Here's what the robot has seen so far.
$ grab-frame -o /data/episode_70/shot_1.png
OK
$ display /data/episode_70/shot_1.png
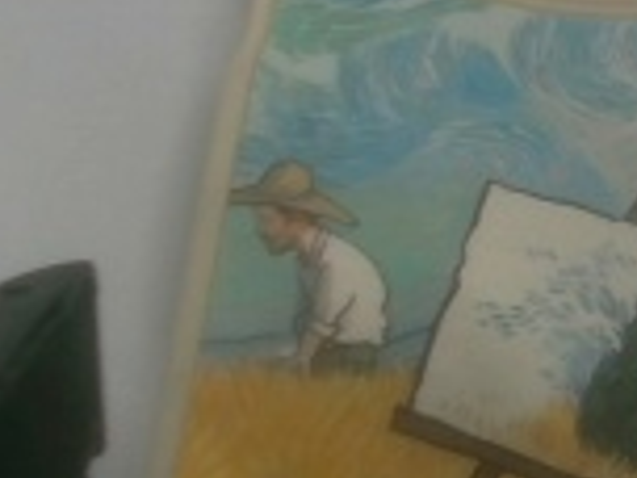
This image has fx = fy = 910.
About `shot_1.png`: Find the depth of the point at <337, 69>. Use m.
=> approx. 0.140 m
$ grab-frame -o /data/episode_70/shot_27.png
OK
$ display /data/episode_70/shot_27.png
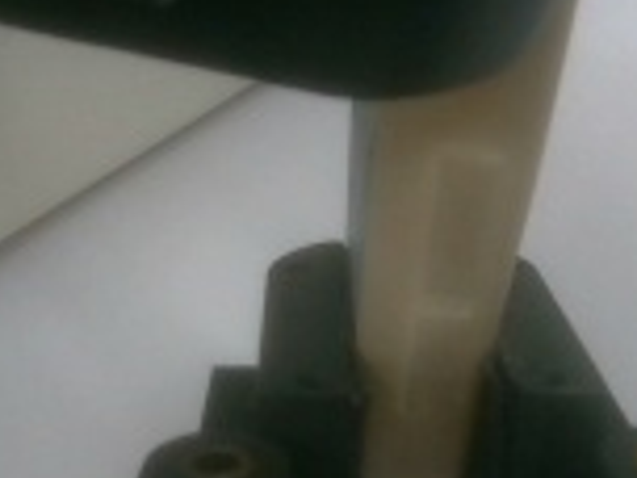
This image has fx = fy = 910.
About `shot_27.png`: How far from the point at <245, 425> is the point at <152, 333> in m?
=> approx. 0.180 m
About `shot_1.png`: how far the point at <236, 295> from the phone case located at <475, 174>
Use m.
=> approx. 0.040 m
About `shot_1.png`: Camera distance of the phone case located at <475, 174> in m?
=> approx. 0.138 m
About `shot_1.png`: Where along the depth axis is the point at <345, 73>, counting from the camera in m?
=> approx. 0.140 m
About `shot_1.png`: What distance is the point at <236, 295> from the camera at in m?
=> approx. 0.132 m
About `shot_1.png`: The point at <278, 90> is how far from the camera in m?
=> approx. 0.138 m
